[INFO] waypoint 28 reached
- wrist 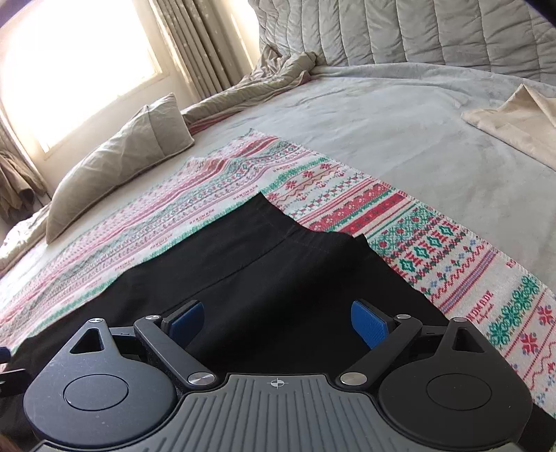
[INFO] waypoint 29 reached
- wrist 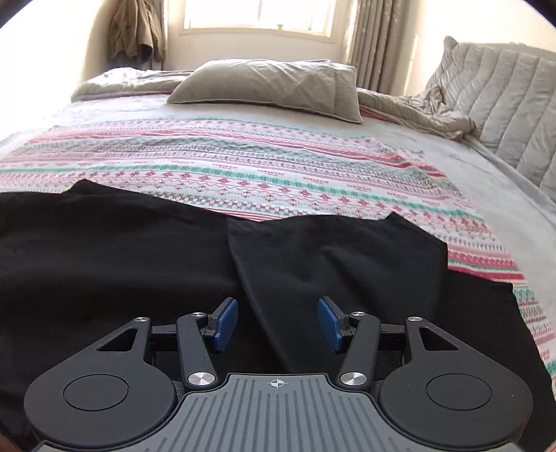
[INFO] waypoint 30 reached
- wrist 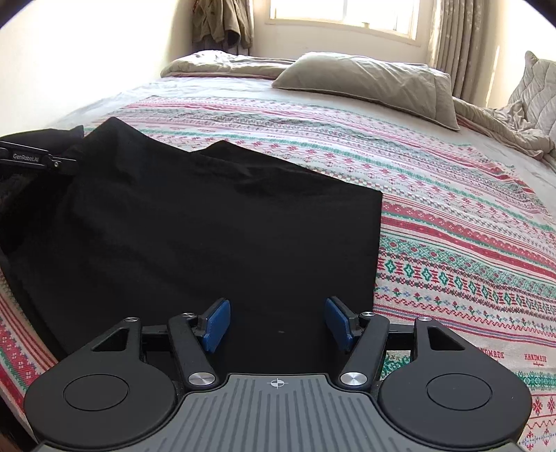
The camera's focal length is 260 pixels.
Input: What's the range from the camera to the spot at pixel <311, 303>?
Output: About 15.6 centimeters
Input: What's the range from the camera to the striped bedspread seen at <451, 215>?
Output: About 27.3 centimeters
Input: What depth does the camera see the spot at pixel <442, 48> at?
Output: About 140.2 centimeters
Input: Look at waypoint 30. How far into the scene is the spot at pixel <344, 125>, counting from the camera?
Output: About 48.0 centimeters
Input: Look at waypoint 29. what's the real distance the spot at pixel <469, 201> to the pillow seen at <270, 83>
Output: About 64.9 centimeters
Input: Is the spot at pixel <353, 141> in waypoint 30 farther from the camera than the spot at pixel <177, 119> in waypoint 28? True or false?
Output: False
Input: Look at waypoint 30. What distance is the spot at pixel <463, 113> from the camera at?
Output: About 76.1 centimeters
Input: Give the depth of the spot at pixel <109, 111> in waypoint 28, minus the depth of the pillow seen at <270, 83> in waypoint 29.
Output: 100.9 centimeters
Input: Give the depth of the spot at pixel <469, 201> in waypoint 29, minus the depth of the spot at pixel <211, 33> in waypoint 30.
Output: -119.6 centimeters
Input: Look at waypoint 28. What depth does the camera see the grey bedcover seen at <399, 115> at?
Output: About 39.8 centimeters
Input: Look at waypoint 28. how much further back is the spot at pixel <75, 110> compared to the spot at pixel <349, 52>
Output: About 85.6 centimeters
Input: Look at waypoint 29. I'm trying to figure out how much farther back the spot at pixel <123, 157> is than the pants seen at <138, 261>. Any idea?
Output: About 17.3 centimeters
